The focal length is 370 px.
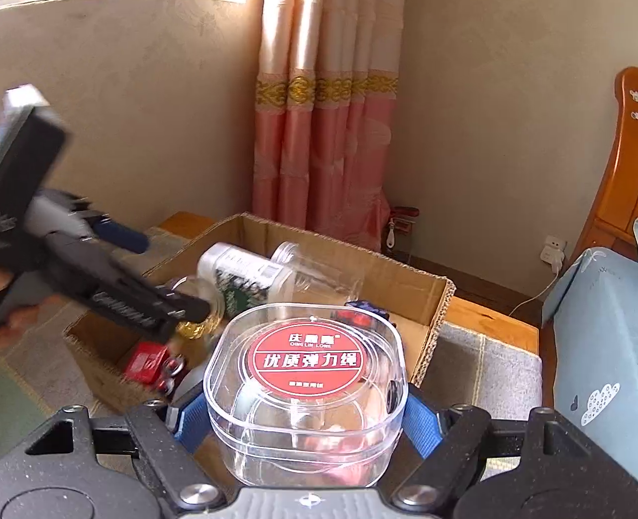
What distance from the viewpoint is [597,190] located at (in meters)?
1.00

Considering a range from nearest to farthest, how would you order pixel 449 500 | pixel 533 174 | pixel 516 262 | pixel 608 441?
1. pixel 449 500
2. pixel 608 441
3. pixel 533 174
4. pixel 516 262

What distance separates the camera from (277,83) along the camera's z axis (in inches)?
24.19

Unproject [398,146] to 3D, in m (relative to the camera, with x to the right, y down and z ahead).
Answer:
(0.283, -0.405, 1.264)

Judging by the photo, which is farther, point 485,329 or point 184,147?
point 184,147

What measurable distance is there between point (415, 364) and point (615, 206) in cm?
100.1

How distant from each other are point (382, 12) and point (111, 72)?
0.67 meters

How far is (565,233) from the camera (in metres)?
1.13

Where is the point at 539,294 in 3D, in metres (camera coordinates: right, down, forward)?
(0.867, 0.116, 1.273)

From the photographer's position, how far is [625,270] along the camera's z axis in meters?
0.81

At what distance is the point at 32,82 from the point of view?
0.28m

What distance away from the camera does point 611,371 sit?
57.8 cm

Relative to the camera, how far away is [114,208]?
1.544ft

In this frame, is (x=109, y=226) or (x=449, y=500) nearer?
(x=449, y=500)

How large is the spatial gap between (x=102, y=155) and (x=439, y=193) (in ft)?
3.69

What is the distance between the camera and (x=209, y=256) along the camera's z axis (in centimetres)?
33.3

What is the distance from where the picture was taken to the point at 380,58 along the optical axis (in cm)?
84.7

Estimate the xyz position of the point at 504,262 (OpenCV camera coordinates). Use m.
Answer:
(0.708, -0.004, 1.294)

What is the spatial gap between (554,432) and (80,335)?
0.31m

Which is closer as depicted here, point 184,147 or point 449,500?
point 449,500

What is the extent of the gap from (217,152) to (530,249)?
1.13 m

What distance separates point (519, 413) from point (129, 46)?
63.4 cm

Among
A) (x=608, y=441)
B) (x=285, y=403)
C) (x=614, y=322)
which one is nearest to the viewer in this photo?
(x=285, y=403)
